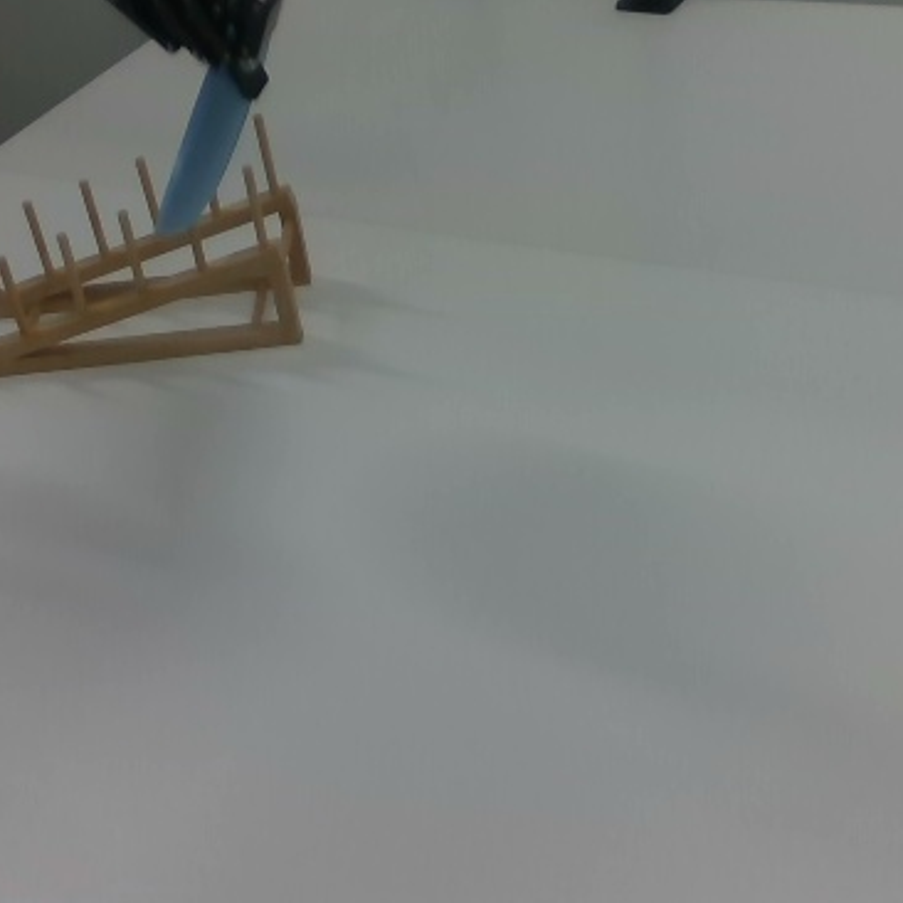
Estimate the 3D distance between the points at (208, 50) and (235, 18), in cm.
2.8
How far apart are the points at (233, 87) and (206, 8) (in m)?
0.081
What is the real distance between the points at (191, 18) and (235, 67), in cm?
4.3
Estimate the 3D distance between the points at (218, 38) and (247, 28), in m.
0.030
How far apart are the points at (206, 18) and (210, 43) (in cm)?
4.1
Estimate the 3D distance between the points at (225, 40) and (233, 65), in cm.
2.5
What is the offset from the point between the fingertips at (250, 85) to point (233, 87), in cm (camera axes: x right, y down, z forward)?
-1.0, 0.3, -0.9
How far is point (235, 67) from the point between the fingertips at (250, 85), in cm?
3.1
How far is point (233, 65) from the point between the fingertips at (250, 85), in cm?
3.3
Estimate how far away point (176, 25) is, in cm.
94.3
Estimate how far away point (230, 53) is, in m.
0.952
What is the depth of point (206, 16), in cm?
92.2
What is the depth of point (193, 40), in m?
0.958
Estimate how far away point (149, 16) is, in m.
0.957
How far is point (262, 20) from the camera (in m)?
0.911
